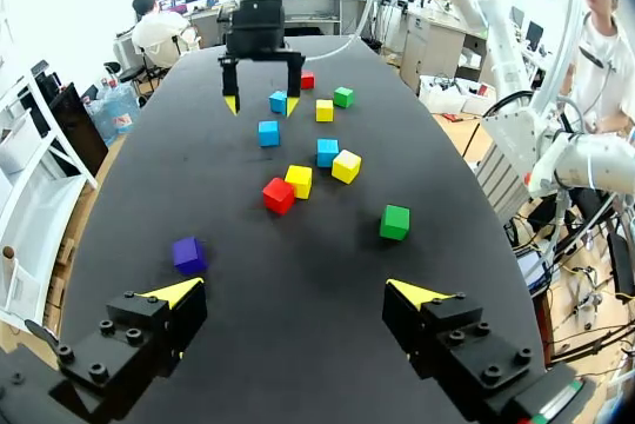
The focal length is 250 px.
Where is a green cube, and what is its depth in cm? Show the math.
Position in the image: (395, 219)
Edges: (392, 238), (398, 206)
Size in pixels = √((398 - 392)² + (238 - 206)²) = 33 px
Real size ≈ 3.8 cm
Distance = focal length × real size / size in pixels = 250 × 3.8 / 33 = 28.8 cm
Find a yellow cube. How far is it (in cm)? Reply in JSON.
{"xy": [346, 166], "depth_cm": 32.9}
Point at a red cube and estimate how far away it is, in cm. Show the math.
Position in the image: (278, 192)
Edges: (270, 209), (286, 183)
Size in pixels = √((286 - 270)² + (209 - 183)²) = 31 px
Real size ≈ 3.9 cm
Distance = focal length × real size / size in pixels = 250 × 3.9 / 31 = 31.5 cm
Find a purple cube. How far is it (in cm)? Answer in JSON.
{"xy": [189, 260], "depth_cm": 25.1}
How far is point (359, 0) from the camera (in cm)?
214.4
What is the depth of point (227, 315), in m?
0.24
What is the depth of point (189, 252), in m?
0.26
